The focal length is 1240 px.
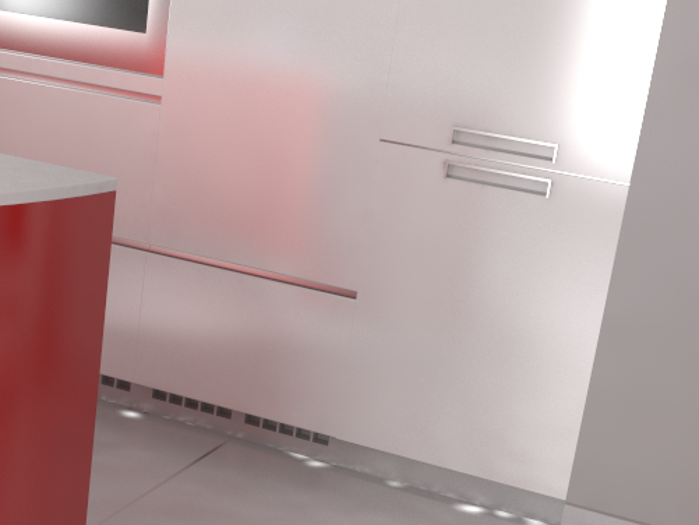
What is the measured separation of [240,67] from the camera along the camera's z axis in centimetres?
310

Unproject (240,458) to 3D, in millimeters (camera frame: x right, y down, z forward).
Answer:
(-282, 508, 3177)

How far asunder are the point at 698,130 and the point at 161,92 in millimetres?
1328

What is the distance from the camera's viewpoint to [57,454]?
6.20 feet

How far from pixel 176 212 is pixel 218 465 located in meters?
0.66

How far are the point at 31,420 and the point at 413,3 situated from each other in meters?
1.52

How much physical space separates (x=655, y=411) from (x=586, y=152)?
614 millimetres

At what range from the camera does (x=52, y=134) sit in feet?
10.9

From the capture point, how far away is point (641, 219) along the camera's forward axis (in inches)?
111

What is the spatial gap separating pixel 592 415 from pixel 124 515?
111 cm

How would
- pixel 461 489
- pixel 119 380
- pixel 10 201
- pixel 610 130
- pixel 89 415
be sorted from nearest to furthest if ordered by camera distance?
1. pixel 10 201
2. pixel 89 415
3. pixel 610 130
4. pixel 461 489
5. pixel 119 380

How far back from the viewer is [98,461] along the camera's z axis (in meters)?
3.03

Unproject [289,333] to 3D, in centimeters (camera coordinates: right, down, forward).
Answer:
(-15, 18, 316)

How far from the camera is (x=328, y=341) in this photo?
3126 mm

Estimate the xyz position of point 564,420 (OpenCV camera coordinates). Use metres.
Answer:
(0.51, 0.38, 2.94)

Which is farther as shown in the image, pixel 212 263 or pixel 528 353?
pixel 212 263

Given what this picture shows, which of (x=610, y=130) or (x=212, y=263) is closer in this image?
(x=610, y=130)

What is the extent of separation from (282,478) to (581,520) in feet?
2.43

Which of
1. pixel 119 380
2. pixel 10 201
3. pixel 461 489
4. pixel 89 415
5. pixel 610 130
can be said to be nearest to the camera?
pixel 10 201

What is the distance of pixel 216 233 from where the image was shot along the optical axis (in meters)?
3.19

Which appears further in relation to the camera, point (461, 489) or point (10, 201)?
point (461, 489)

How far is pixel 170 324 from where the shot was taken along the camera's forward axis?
3.28 m

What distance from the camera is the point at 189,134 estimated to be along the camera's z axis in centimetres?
318
